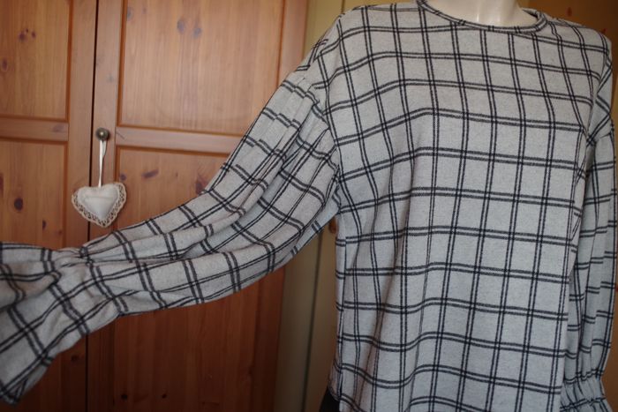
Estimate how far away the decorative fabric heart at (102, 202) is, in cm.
115.0
